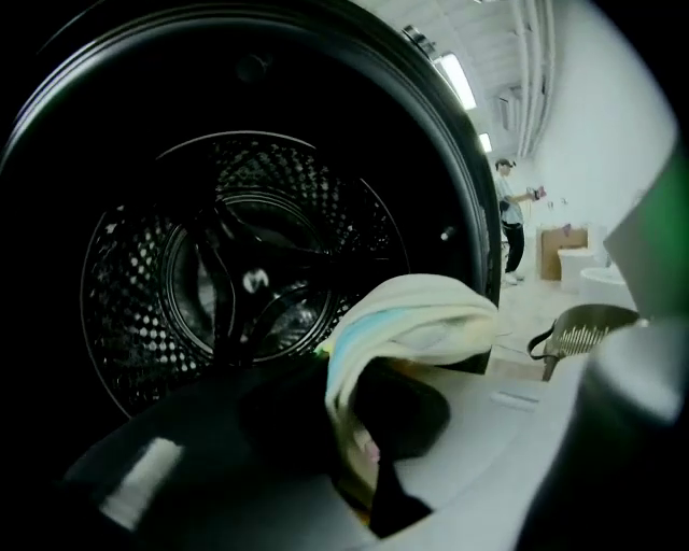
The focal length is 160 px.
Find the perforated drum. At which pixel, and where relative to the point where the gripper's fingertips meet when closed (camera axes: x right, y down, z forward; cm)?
(248,270), offset (-27.7, -6.0, 33.0)

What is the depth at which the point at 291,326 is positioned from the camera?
0.481 metres

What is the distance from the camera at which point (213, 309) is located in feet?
1.190

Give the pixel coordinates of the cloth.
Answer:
(416, 316)

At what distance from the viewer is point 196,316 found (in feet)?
1.111

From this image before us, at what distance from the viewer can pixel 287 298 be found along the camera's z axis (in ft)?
1.605

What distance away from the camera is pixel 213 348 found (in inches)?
14.16

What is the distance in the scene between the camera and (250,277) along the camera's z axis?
44.5cm

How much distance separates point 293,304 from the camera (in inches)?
19.39

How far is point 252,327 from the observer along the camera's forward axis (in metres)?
0.439
